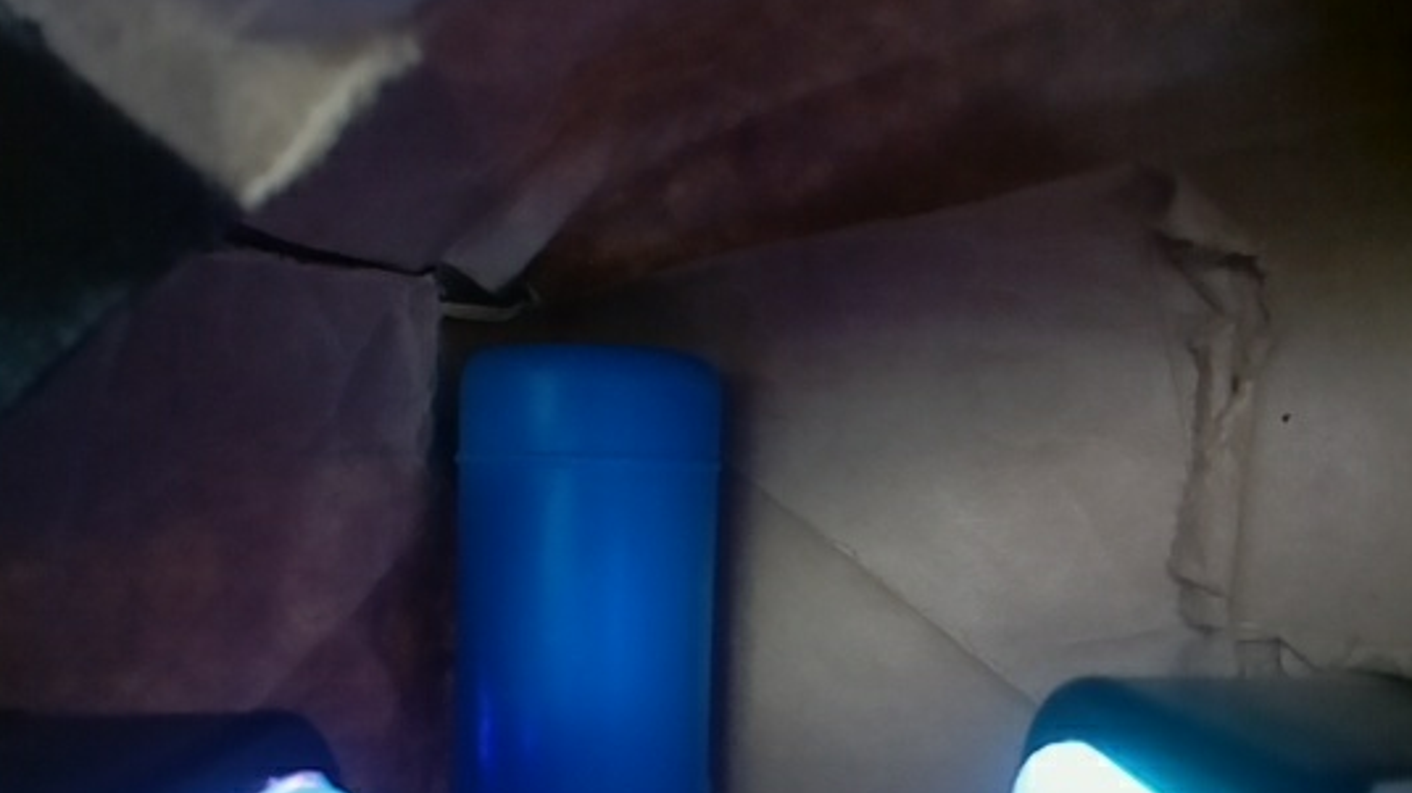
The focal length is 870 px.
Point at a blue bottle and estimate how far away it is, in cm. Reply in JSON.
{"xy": [586, 438], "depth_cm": 10.1}
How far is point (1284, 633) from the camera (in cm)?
9.0
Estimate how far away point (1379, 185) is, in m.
0.09
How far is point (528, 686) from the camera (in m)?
0.10
